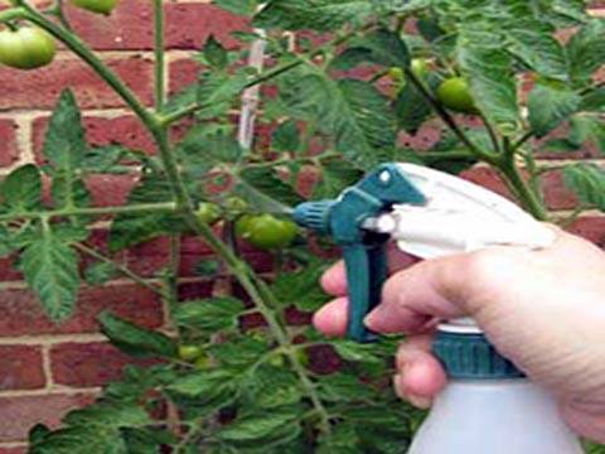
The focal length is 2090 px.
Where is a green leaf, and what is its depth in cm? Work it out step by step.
Position in the image: (345, 114)
Opposite edges: (286, 80), (392, 146)
Size in the image = √((392 − 286)² + (146 − 80)²) = 125 px
Real size ≈ 9.5 cm
Distance = focal length × real size ÷ size in the image = 2090 × 9.5 ÷ 125 = 158.8 cm
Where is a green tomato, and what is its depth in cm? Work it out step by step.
Position in the image: (266, 231)
Opposite edges: (236, 226), (295, 235)
Size in the image = √((295 − 236)² + (235 − 226)²) = 60 px
Real size ≈ 5.3 cm
Distance = focal length × real size ÷ size in the image = 2090 × 5.3 ÷ 60 = 184.6 cm
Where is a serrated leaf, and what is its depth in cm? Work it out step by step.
Position in the image: (489, 76)
Opposite edges: (466, 24), (511, 131)
Size in the image = √((511 − 466)² + (131 − 24)²) = 116 px
Real size ≈ 8.1 cm
Distance = focal length × real size ÷ size in the image = 2090 × 8.1 ÷ 116 = 145.9 cm
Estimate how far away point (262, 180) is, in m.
1.74
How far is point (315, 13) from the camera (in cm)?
149.1
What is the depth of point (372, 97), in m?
1.60
